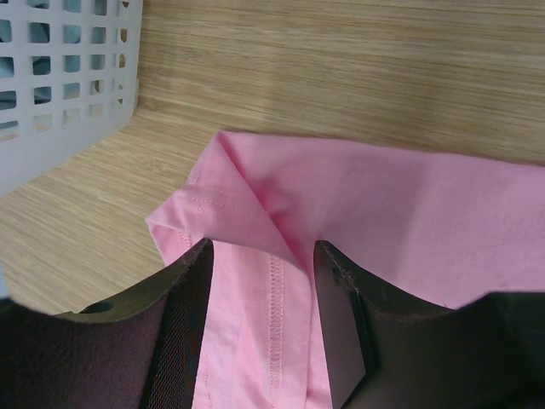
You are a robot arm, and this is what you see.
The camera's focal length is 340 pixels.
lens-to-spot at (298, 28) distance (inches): 5.1
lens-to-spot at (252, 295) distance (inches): 7.1
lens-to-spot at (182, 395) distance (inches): 3.7
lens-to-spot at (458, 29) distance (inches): 4.2
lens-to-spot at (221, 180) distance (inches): 6.7
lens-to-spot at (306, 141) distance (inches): 5.6
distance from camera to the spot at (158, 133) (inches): 7.2
